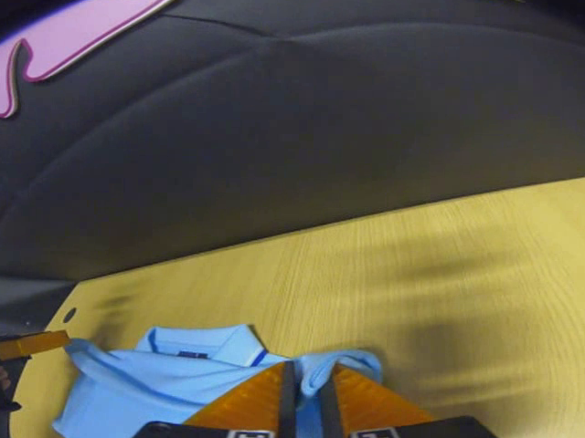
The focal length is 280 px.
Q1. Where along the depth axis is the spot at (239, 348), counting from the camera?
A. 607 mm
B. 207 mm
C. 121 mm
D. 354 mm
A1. B. 207 mm

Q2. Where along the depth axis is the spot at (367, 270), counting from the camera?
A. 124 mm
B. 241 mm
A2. B. 241 mm

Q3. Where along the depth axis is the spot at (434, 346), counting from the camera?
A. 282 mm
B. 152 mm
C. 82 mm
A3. B. 152 mm

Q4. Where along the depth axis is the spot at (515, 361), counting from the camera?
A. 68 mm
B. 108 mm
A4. B. 108 mm

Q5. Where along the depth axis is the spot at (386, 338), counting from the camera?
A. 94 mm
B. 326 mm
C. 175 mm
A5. C. 175 mm

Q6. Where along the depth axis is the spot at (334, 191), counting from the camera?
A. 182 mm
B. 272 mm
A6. B. 272 mm

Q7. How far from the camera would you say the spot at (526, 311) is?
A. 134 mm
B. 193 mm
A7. A. 134 mm

